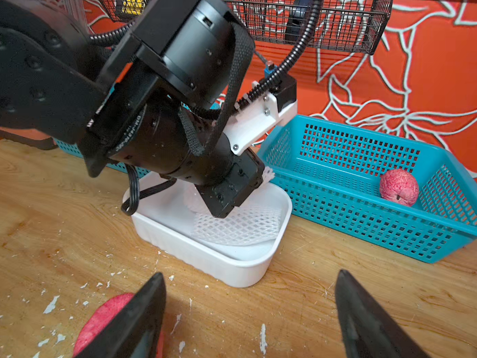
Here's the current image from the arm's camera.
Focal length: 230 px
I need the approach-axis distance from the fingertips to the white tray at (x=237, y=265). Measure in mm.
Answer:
approx. 124 millimeters
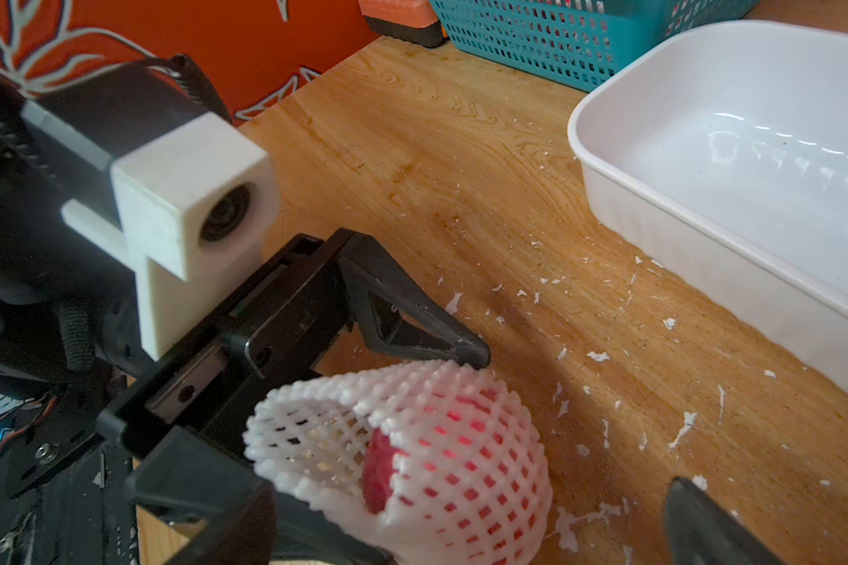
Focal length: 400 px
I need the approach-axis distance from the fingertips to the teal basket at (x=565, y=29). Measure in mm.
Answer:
approx. 331 millimeters
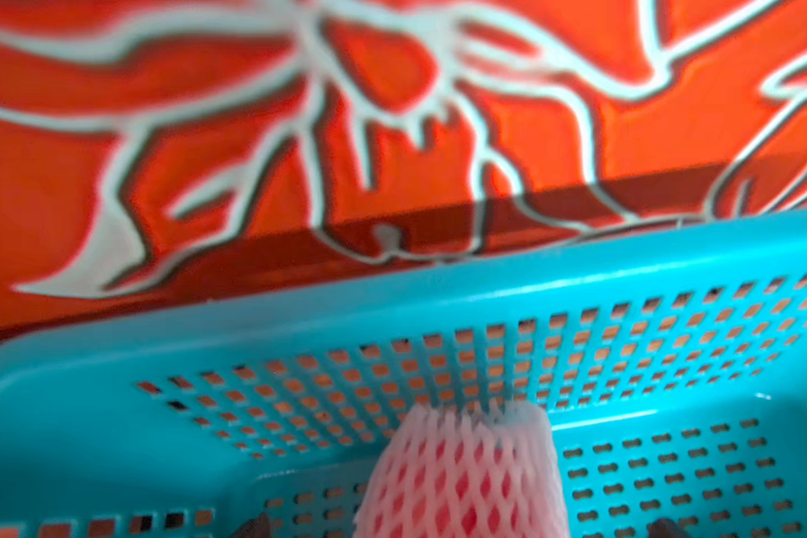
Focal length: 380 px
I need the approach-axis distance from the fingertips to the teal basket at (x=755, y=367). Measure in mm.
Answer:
approx. 88 millimeters
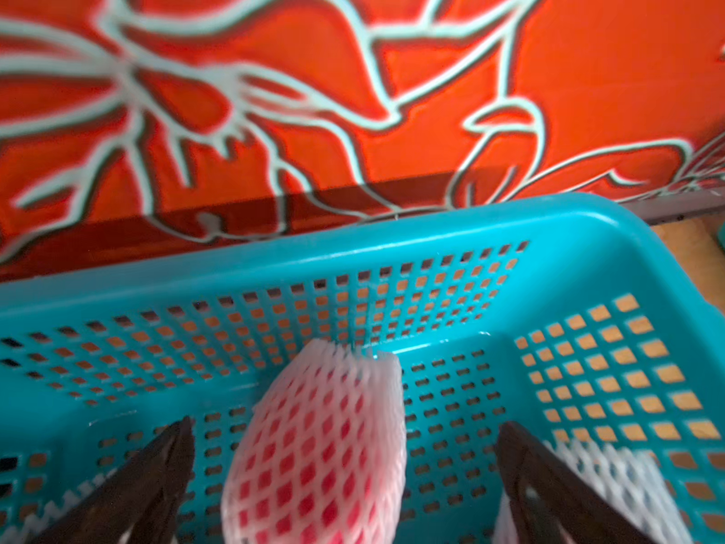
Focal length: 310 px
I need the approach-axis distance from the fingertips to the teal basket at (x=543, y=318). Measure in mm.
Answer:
approx. 91 millimeters
